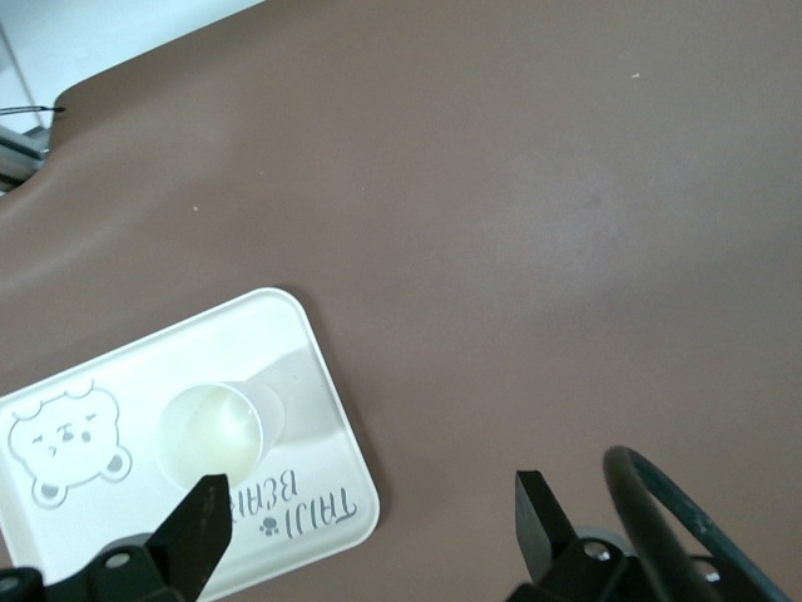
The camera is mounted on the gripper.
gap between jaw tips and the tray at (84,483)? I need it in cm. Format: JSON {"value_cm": 37.4}
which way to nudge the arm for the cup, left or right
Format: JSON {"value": "left"}
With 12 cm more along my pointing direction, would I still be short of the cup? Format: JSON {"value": true}
